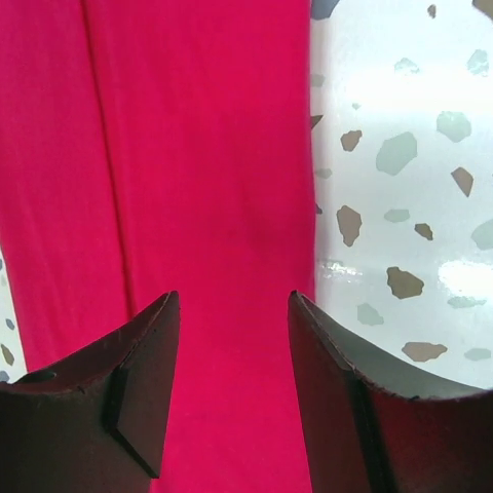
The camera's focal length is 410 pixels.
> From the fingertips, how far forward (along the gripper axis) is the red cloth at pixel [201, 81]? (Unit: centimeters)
11.9 cm
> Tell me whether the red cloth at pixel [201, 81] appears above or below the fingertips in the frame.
above
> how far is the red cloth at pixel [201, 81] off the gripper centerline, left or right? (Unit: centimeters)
1.7 cm to the left
